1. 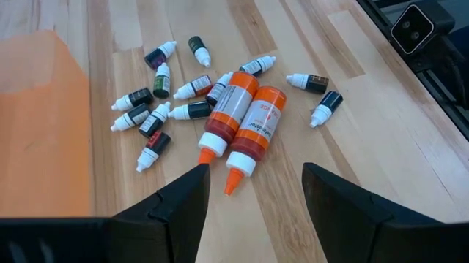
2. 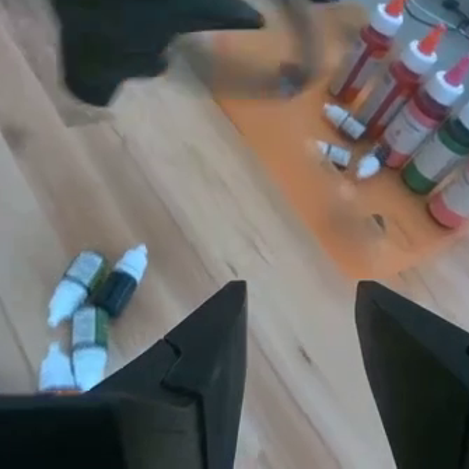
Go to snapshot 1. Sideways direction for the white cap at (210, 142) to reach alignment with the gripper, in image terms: right.
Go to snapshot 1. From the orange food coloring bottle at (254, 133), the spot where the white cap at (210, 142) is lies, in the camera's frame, 4 centimetres to the left, 1 centimetre down and 0 centimetres forward.
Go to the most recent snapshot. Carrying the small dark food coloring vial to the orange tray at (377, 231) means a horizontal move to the right in the frame.
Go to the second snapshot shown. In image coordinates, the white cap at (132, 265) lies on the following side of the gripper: left.
